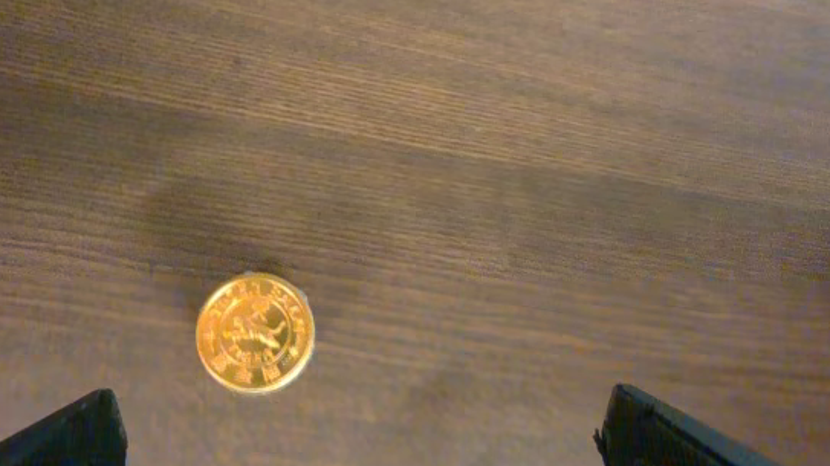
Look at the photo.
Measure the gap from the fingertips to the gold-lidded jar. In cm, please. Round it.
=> 8
